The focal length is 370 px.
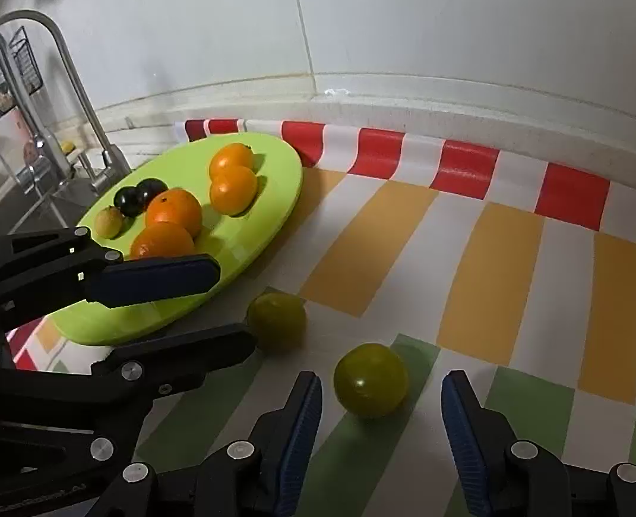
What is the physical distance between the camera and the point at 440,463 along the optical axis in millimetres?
114

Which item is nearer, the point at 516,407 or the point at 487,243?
the point at 516,407

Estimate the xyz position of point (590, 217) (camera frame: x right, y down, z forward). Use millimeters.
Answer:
(163, -28, 176)

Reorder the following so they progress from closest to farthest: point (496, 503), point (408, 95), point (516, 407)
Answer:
1. point (496, 503)
2. point (516, 407)
3. point (408, 95)

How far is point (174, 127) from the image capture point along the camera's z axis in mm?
379

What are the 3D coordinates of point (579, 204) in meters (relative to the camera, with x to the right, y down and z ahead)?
(0.157, -0.037, 0.181)

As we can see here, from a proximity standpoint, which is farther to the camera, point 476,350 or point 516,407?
point 476,350

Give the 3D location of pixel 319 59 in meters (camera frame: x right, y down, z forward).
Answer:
(-0.004, -0.154, 0.254)

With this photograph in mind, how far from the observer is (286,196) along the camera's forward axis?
8.75 inches

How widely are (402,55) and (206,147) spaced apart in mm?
187

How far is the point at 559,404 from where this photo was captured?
0.115 meters

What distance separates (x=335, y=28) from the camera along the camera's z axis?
0.228 m

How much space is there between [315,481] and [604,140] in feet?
0.791

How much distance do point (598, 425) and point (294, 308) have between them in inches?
5.49

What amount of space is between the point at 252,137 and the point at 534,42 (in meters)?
0.225

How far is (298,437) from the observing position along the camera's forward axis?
0.087 meters

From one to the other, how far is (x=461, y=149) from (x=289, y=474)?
21.5 centimetres

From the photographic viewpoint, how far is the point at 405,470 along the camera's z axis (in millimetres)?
116

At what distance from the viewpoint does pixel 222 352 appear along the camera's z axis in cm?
12.7

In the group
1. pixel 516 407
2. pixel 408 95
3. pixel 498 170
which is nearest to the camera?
pixel 516 407

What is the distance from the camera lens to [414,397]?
136 millimetres

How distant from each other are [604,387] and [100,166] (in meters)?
0.592

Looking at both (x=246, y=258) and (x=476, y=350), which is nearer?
(x=476, y=350)
